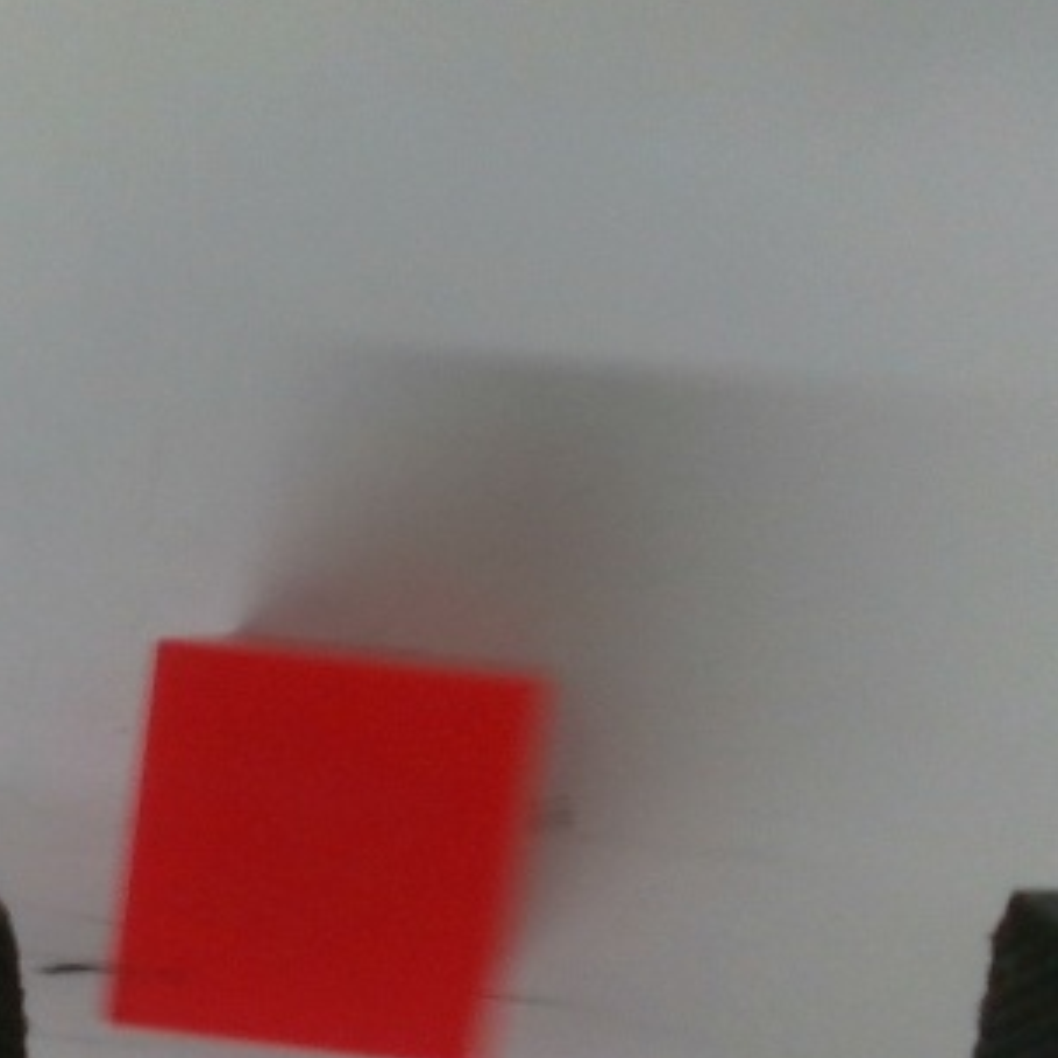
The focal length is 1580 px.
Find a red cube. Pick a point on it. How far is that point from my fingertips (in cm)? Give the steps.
Where the fingertips would meet: pixel (503, 997), depth ≈ 11.9 cm
Red cube: pixel (340, 766), depth ≈ 19.4 cm
Forward = object depth − fingertip depth = 19.4 − 11.9 = 7.5 cm
Right of the fingertips ≈ -1.6 cm
Down from the fingertips ≈ -0.8 cm
Straight-line distance = √(forward² + right² + down²) = √(7.5² + (-1.6)² + (-0.8)²) = 7.7 cm
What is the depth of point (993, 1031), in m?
0.116
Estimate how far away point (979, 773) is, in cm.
25.2
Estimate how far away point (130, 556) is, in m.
0.258
